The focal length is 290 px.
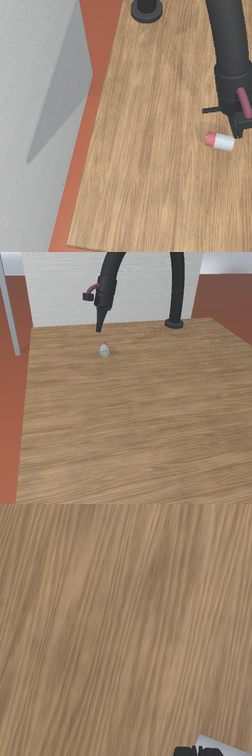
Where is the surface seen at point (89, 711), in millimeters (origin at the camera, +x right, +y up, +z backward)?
(-27, -60, -220)

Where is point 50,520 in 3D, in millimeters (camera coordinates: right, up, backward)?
(-64, 94, -258)

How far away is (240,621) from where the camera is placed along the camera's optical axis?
0.195 meters

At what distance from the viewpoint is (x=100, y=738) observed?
0.703ft

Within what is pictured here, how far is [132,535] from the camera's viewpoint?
0.231 metres

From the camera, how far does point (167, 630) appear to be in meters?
0.211

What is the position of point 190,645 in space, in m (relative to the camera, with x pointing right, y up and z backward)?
(0.046, -0.011, -0.204)

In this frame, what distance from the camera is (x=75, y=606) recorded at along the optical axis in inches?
9.35

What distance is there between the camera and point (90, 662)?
8.89 inches

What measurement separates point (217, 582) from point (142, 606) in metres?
0.058

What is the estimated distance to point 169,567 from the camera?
217mm

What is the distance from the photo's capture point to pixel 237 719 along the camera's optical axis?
7.33 inches

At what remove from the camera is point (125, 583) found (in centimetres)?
22.7
